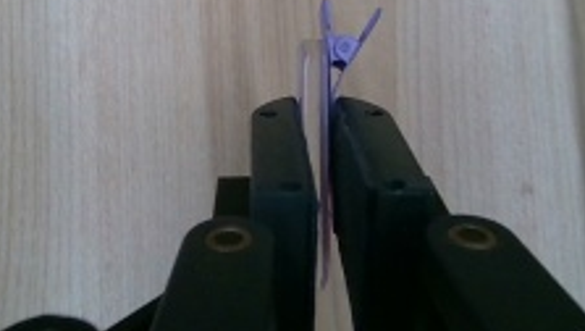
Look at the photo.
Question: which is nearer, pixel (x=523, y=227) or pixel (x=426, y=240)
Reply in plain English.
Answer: The nearer one is pixel (x=426, y=240).

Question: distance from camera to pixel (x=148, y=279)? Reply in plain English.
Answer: Pixel (x=148, y=279) sits about 0.136 m away.

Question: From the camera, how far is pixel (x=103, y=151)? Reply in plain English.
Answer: Depth: 0.135 m.

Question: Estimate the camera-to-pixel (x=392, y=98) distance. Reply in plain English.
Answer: 0.141 m or so.

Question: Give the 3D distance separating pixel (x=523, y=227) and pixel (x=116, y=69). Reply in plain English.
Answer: Approximately 0.106 m.

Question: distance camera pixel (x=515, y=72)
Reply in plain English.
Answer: Somewhere near 0.143 m.

